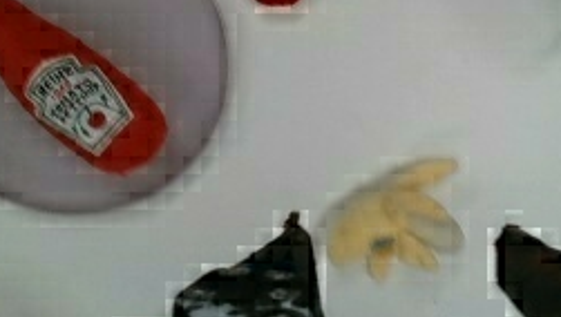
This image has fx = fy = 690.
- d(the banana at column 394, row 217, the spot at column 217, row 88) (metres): 0.19
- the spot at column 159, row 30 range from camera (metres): 0.57
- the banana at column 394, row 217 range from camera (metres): 0.59
